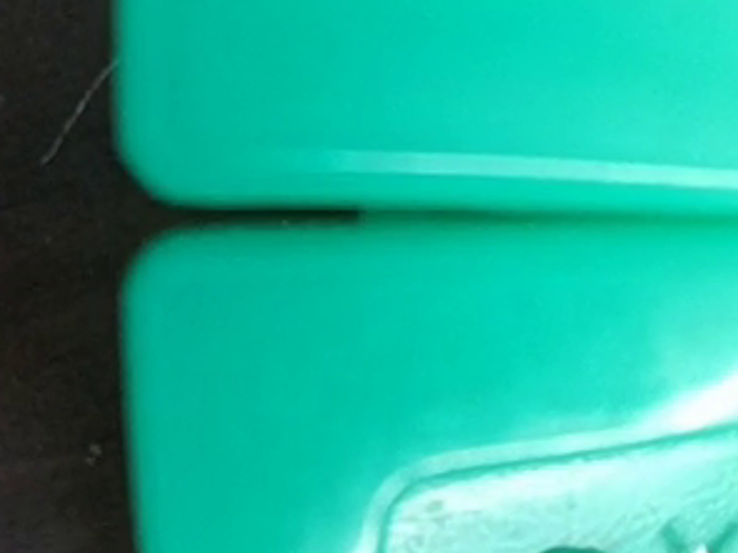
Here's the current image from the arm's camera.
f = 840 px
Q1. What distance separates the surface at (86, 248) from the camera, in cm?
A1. Around 15.2 cm.

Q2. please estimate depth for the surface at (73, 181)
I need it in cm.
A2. About 15.0 cm.

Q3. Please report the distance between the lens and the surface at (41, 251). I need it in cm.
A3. The depth is 14.9 cm.

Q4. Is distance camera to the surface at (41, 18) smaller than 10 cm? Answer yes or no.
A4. no

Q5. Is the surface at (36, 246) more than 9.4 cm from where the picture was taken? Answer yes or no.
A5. yes

